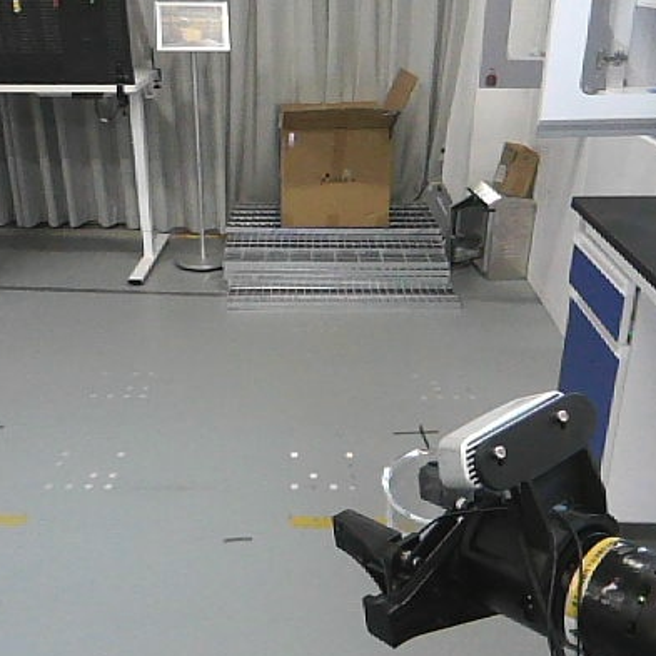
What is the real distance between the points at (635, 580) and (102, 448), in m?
2.21
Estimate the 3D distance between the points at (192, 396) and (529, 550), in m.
2.38
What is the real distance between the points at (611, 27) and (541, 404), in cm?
269.0
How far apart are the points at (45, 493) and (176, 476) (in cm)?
36.1
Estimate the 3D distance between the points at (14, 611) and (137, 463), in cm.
66.8
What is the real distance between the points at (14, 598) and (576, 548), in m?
1.74
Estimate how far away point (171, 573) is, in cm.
197.4
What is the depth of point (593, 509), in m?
0.40
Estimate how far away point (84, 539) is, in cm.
210.6
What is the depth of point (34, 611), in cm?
179.8
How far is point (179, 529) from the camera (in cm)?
215.0
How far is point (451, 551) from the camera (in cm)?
41.2
